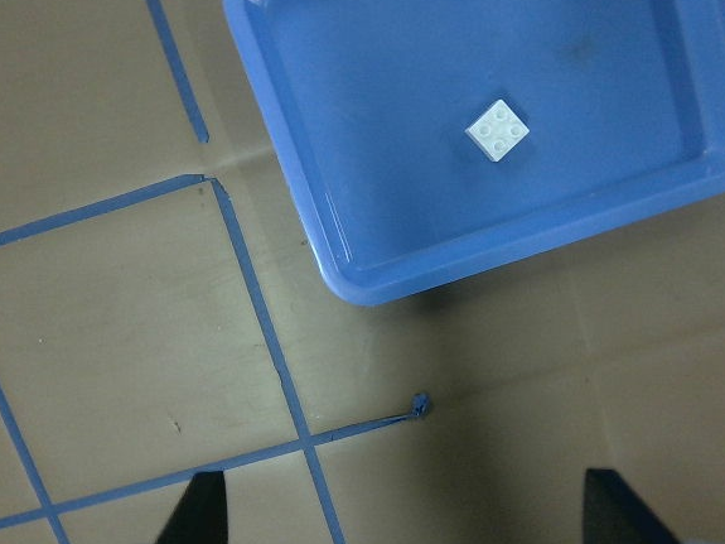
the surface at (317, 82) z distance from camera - 44 centimeters.
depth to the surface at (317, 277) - 47 centimeters.
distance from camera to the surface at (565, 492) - 51 centimeters.
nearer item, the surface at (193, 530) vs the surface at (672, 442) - The surface at (193, 530).
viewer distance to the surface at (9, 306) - 48 centimeters.
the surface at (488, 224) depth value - 46 centimeters.
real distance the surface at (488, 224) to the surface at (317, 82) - 17 centimeters.
